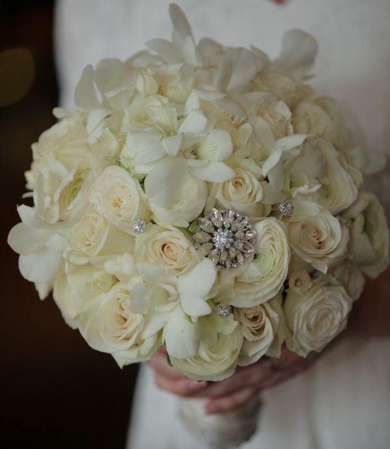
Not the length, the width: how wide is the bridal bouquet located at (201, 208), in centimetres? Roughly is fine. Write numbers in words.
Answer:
twenty-three centimetres
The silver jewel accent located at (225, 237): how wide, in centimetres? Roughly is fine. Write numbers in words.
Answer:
four centimetres
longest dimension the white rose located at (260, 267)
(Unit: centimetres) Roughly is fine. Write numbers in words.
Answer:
six centimetres
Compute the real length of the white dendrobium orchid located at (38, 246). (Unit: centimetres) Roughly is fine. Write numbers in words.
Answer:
six centimetres
